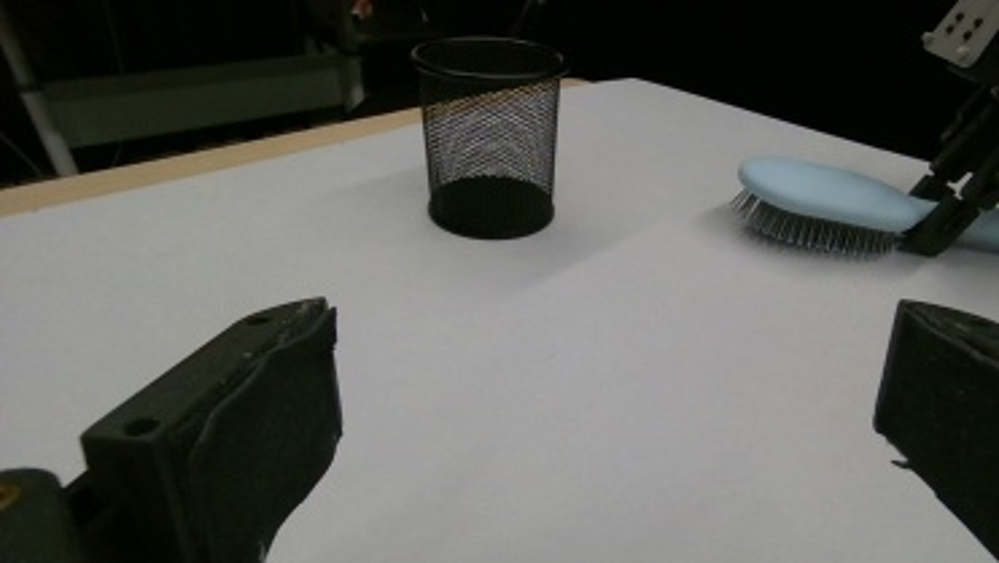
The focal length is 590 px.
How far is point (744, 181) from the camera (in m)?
0.37
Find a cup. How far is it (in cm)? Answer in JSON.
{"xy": [469, 160], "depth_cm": 33.2}
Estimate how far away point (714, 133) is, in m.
0.56
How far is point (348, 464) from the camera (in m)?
0.22
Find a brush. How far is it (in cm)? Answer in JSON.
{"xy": [814, 208], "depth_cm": 35.5}
